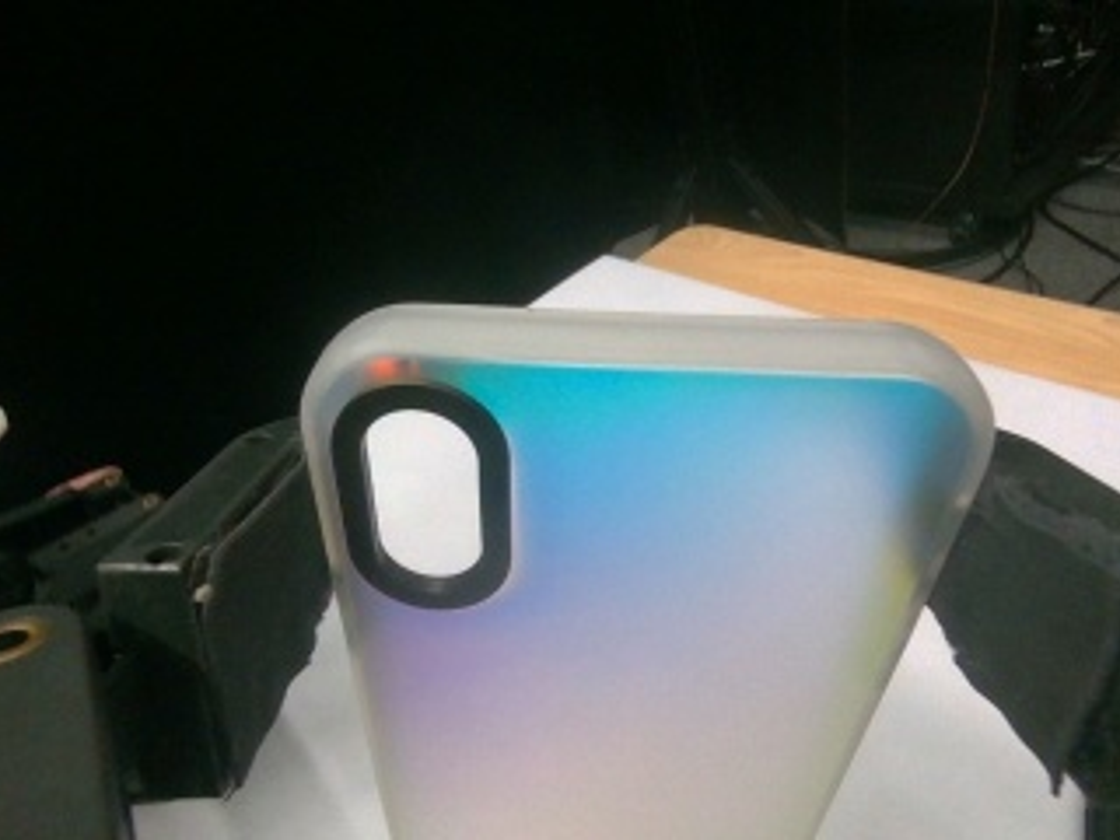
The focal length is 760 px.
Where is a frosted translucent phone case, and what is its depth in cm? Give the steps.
Position in the image: (645, 526)
Edges: (334, 572), (936, 572)
Size in pixels = 936 - 334 = 602 px
True size ≈ 6.5 cm
Depth = focal length · true size / size in pixels = 760 · 6.5 / 602 = 8.2 cm
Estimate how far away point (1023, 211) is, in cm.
151.0
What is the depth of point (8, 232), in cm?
75.4
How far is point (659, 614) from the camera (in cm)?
8.4
